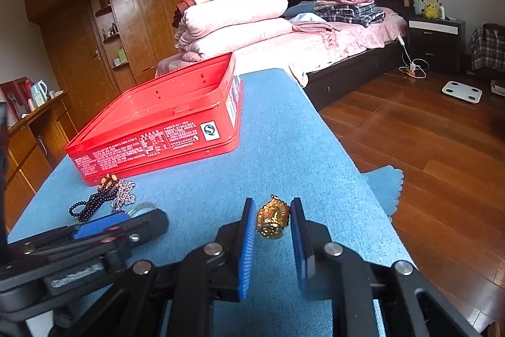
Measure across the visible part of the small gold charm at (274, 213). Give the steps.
Physical span ≈ 2.3 cm
Edge pixels: (263, 236), (281, 200)
Apparent span = √((281 − 263)² + (236 − 200)²) = 40 px
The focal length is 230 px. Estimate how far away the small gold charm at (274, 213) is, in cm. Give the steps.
Depth = focal length × physical span / apparent span = 230 × 2.3 / 40 = 13.2 cm
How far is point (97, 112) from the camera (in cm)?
303.4
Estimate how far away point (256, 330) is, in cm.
9.5
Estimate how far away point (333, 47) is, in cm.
127.1
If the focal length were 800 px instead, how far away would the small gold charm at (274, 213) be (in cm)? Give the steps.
Depth = focal length × physical span / apparent span = 800 × 2.3 / 40 = 46.0 cm
